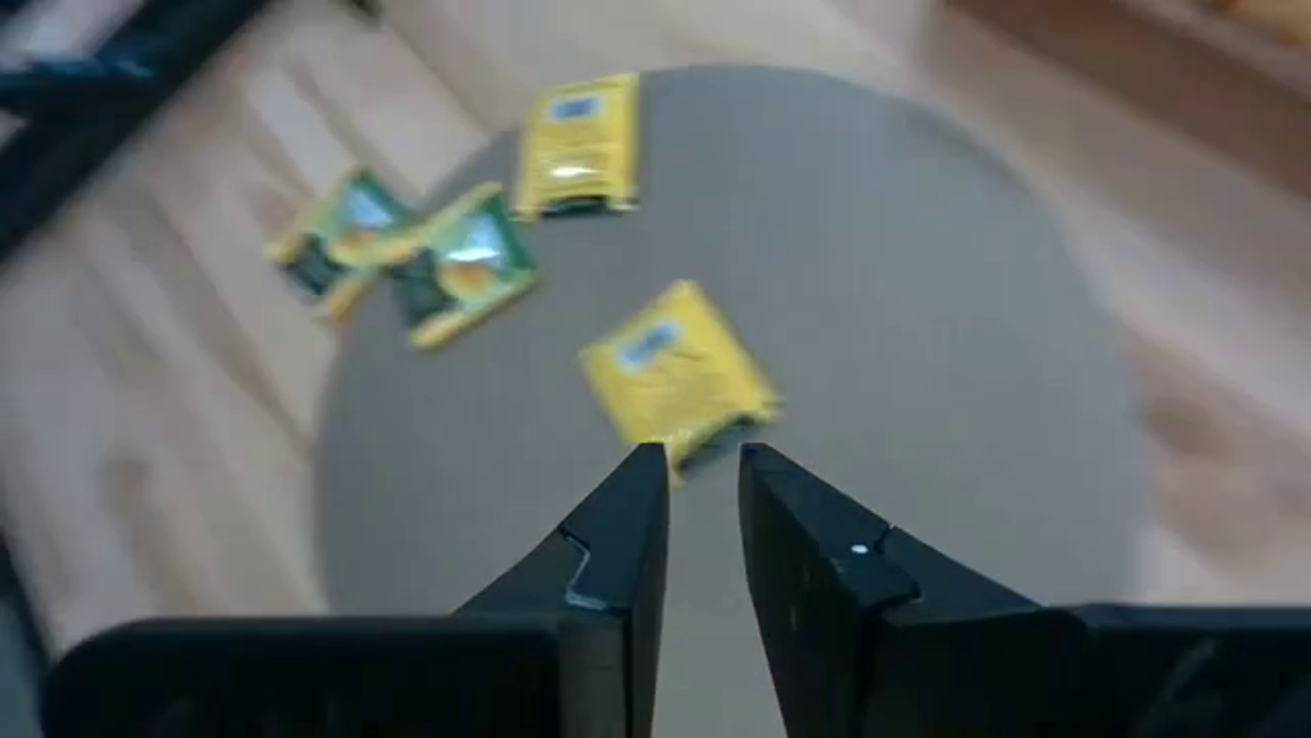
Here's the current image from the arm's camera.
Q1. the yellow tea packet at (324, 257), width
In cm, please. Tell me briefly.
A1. roughly 7.3 centimeters

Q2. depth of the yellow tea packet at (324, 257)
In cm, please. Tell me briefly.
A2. The camera is 38.1 centimeters from the yellow tea packet at (324, 257).

